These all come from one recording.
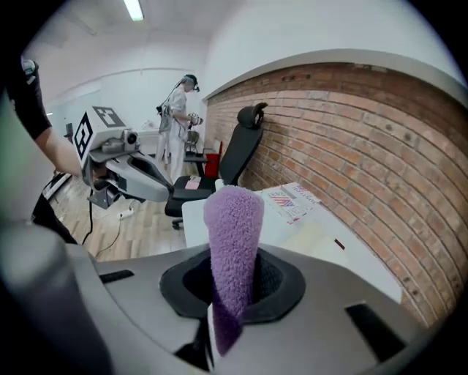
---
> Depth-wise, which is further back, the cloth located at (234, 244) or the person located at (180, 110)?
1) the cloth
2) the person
2) the person
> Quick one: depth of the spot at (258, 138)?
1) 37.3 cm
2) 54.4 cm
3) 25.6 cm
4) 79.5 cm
2) 54.4 cm
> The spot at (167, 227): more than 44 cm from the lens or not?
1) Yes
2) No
1) Yes
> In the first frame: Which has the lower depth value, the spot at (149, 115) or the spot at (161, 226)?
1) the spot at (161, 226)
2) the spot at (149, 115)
1) the spot at (161, 226)
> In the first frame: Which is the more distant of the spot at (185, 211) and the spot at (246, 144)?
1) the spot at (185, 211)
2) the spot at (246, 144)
2) the spot at (246, 144)
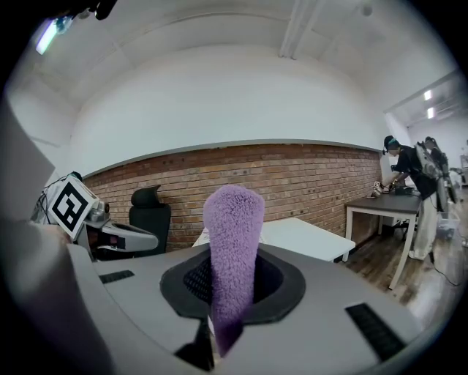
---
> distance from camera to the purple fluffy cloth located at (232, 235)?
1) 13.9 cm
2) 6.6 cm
2) 6.6 cm
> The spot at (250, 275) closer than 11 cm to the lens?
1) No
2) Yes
2) Yes
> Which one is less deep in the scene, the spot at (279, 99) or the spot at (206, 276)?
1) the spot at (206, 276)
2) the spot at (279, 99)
1) the spot at (206, 276)
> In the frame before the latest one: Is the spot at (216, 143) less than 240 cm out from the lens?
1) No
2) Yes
2) Yes
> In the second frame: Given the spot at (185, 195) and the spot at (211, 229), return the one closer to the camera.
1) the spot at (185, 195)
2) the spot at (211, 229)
2) the spot at (211, 229)
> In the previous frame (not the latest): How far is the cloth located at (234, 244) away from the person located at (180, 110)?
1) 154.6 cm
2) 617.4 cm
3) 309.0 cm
1) 154.6 cm
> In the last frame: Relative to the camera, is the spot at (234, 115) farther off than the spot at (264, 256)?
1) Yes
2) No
1) Yes
